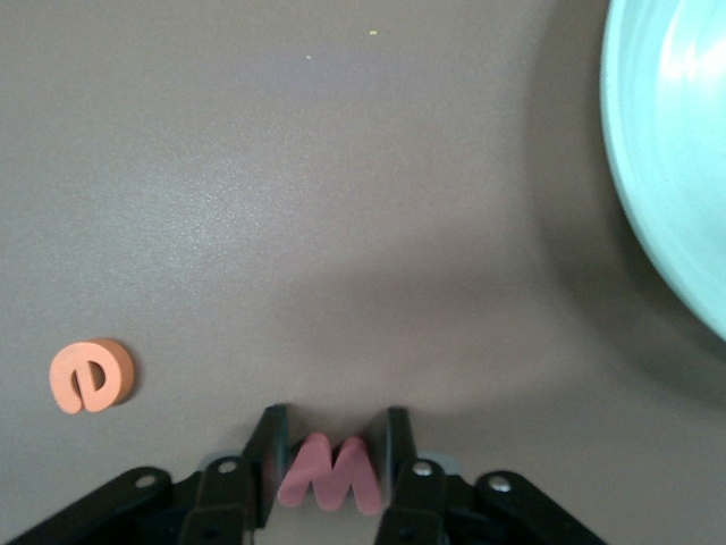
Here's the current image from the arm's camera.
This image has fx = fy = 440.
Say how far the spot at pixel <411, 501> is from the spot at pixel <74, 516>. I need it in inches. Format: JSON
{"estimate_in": 3.0}

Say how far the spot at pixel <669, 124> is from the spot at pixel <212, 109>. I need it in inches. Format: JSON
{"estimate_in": 6.0}

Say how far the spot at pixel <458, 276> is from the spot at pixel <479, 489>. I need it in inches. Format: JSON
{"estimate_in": 2.7}

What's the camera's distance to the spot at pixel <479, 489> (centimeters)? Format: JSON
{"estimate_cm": 10.7}

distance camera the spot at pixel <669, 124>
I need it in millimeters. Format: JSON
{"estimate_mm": 139}

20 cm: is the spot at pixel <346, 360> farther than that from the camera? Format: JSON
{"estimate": false}

